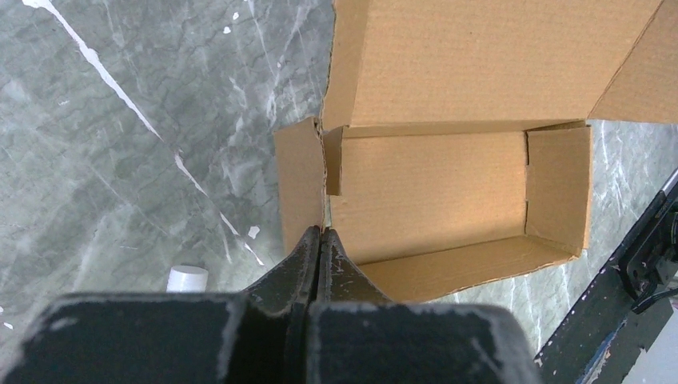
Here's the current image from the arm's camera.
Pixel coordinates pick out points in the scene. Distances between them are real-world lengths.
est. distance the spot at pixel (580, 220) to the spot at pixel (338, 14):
225 millimetres
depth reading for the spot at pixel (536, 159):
276 millimetres
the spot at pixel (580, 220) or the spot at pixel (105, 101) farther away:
The spot at pixel (580, 220)
